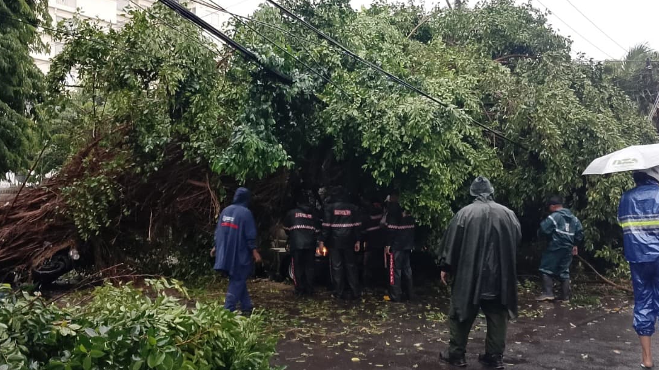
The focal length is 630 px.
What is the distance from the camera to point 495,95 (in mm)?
11331

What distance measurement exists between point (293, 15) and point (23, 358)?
5898 millimetres

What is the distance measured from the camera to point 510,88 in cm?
1109

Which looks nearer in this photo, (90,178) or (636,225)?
(636,225)

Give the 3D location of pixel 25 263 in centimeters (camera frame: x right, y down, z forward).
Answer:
(-537, 139, 1098)

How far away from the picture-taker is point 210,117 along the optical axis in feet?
31.0

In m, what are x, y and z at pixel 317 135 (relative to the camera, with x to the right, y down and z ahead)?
(-0.19, -0.79, 9.96)

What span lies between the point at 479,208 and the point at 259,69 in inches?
169

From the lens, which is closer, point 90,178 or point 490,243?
point 490,243

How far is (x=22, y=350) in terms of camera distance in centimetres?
365

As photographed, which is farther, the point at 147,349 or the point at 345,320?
the point at 345,320

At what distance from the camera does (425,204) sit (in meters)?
9.25

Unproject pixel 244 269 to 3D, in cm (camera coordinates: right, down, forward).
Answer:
(-110, 110, 810)

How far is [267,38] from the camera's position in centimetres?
902

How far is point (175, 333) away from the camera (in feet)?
14.4

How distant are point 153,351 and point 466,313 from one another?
3.21 m

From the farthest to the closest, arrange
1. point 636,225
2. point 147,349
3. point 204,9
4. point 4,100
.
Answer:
1. point 204,9
2. point 4,100
3. point 636,225
4. point 147,349

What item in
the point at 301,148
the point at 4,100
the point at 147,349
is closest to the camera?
the point at 147,349

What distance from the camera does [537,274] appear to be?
1250 centimetres

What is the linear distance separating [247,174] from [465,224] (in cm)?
401

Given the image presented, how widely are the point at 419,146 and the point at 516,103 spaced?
2.80 meters

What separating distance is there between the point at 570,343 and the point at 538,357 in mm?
922

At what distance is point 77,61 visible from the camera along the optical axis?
30.7 ft
